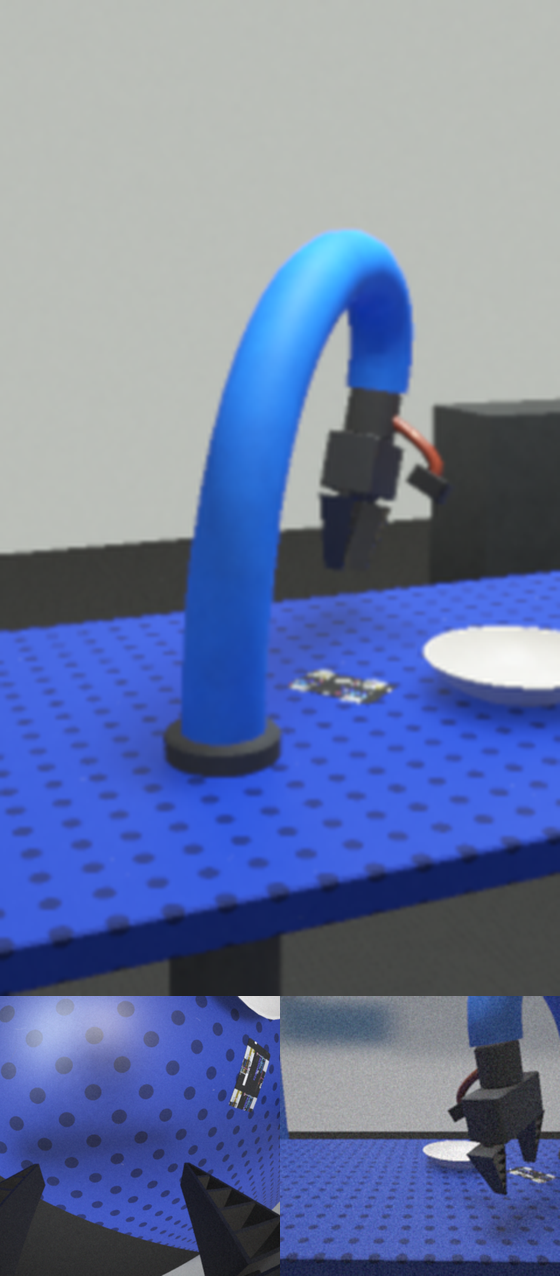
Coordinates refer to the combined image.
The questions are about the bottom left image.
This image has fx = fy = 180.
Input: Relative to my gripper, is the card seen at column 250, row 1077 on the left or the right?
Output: Going by the photo, right.
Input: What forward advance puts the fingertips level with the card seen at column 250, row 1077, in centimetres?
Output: 9.5 centimetres along the approach axis.
